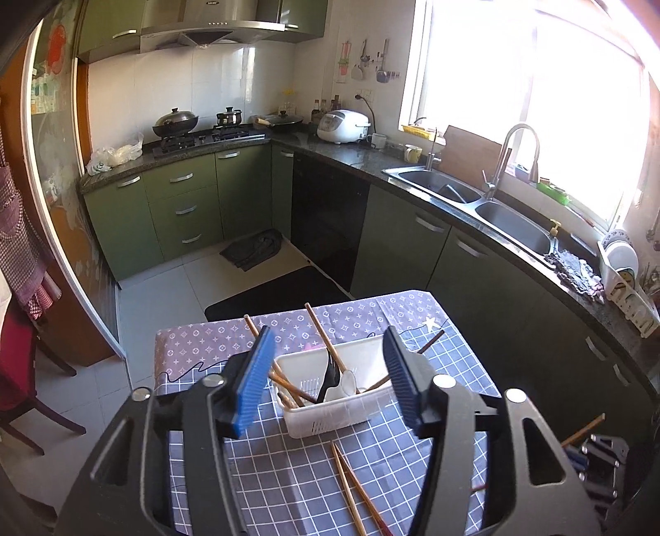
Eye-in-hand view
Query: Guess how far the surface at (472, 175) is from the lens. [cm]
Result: 109.0 cm
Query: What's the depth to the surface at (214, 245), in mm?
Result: 1772 mm
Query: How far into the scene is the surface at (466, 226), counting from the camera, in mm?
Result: 753 mm
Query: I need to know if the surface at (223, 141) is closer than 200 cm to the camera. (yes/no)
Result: yes
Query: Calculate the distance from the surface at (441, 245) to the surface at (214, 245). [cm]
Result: 156.1 cm
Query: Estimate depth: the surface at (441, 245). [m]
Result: 0.867 m
